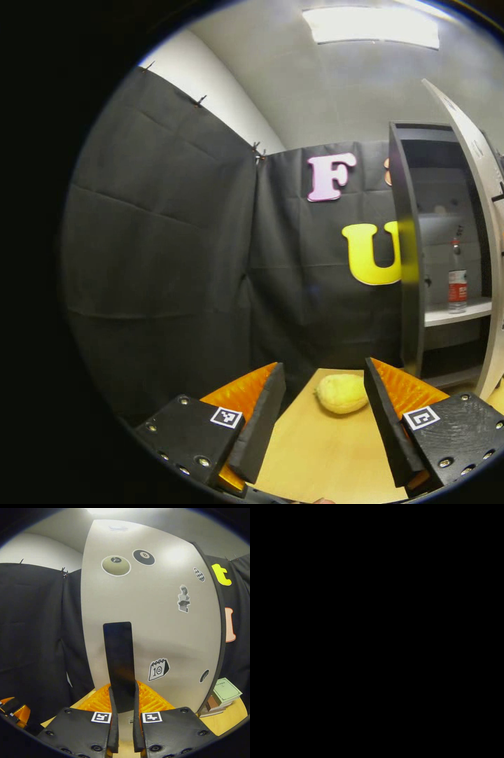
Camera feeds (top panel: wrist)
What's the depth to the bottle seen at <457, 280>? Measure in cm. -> 37
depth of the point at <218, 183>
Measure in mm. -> 1114
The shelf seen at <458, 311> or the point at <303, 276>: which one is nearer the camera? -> shelf seen at <458, 311>
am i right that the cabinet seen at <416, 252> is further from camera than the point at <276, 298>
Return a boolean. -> False
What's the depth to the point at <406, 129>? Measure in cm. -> 42
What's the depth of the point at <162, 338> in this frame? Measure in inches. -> 30
